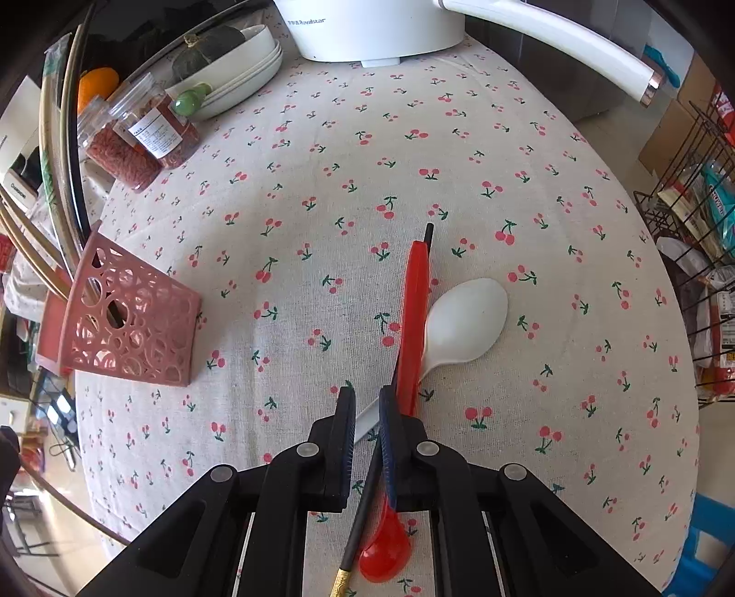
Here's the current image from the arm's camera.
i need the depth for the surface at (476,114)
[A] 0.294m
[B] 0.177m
B
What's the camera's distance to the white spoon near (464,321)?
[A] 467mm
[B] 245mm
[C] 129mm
C
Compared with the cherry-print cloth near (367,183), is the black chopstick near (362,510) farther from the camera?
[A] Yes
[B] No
B
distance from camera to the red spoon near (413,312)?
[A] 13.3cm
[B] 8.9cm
A
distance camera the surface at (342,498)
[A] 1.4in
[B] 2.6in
B
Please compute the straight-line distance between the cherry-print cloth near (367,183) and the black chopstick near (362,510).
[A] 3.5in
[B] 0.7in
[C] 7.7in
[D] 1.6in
C
